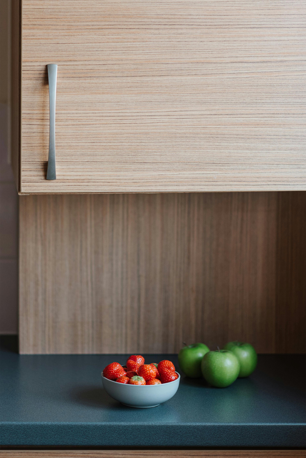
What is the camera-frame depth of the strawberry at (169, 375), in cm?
167.2
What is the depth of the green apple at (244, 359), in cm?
181.1
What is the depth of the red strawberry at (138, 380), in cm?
165.1
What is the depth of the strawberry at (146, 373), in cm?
166.8
